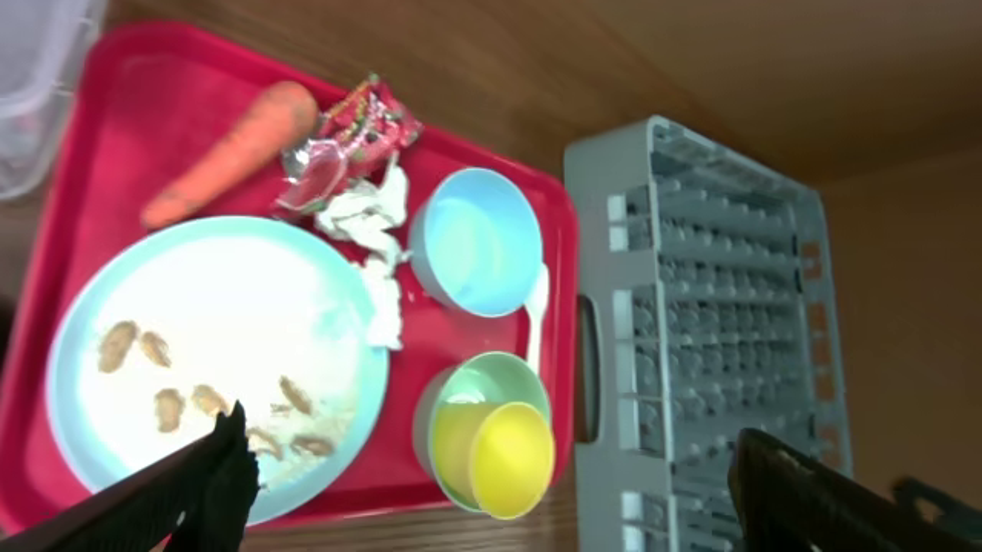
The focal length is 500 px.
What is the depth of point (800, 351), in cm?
78.2
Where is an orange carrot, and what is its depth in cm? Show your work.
Location: (278, 121)
Edges: (143, 210), (310, 96)
Apparent span = sqrt((310 - 143)**2 + (210 - 96)**2) = 202 px
Physical span ~ 12.2 cm
Depth = focal length * physical span / apparent span = 500 * 12.2 / 202 = 30.2 cm
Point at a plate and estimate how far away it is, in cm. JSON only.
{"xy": [226, 270], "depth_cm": 30.8}
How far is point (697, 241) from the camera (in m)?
0.62
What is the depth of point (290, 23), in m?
0.36
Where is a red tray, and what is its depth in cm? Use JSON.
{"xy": [172, 82], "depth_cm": 30.9}
